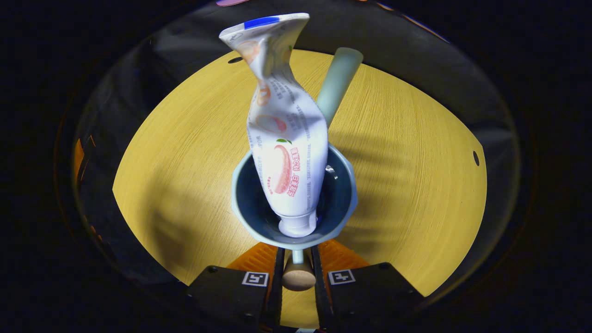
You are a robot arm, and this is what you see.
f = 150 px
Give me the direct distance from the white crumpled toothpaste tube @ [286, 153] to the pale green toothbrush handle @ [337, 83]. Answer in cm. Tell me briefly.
About 5.1 centimetres, straight-line.
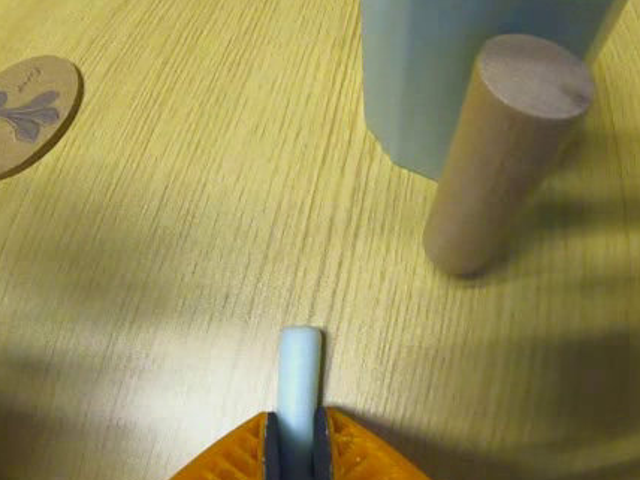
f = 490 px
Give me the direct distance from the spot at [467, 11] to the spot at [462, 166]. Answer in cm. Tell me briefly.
About 4.3 centimetres, straight-line.
